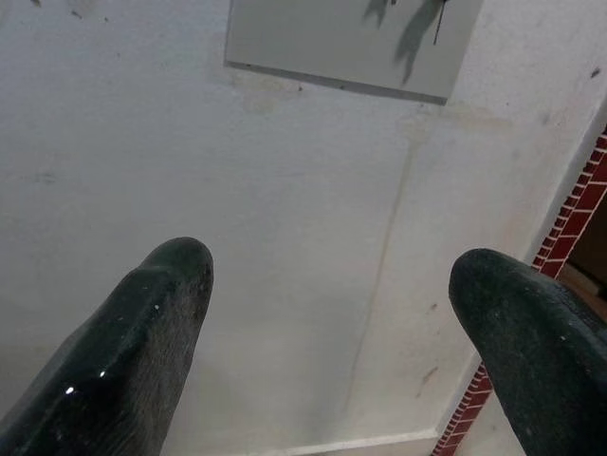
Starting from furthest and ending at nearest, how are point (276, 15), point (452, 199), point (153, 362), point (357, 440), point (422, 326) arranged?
point (357, 440)
point (422, 326)
point (452, 199)
point (276, 15)
point (153, 362)

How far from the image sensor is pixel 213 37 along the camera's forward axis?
1.421ft

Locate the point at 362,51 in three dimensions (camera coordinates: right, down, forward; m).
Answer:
(0.065, -0.213, 0.473)

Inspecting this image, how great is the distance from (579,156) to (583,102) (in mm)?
88

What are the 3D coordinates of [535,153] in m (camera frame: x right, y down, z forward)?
(0.360, -0.115, 0.615)

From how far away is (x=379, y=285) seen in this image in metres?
0.68

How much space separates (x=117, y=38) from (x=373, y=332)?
0.61 m

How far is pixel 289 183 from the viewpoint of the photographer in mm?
543

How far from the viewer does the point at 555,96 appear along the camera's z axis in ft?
1.88

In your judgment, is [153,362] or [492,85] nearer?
[153,362]

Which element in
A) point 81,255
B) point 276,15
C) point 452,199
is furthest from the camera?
point 452,199

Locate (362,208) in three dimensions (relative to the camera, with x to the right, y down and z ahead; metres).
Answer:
(0.081, -0.026, 0.591)

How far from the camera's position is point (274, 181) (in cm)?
53.7

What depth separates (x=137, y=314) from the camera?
6.5 centimetres

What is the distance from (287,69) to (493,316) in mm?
440

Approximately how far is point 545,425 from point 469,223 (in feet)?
2.06

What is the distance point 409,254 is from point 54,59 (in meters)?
0.56

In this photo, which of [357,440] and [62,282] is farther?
[357,440]

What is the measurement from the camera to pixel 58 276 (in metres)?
0.53

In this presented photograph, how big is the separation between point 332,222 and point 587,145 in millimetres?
432

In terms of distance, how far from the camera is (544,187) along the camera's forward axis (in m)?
0.65

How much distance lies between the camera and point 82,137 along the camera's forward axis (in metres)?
0.45

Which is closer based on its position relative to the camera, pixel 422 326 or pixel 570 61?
pixel 570 61
